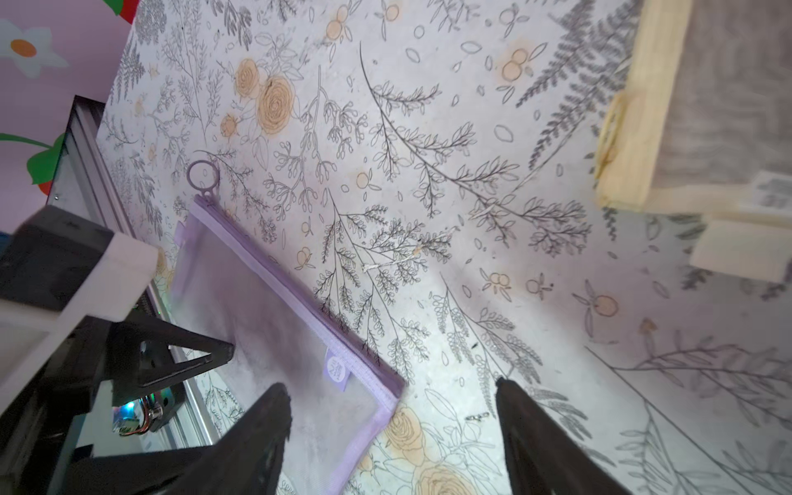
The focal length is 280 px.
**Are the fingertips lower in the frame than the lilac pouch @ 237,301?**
yes

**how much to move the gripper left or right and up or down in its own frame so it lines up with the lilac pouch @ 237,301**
left: 129 millimeters, then down: 56 millimeters

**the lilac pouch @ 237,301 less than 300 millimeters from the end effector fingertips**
yes

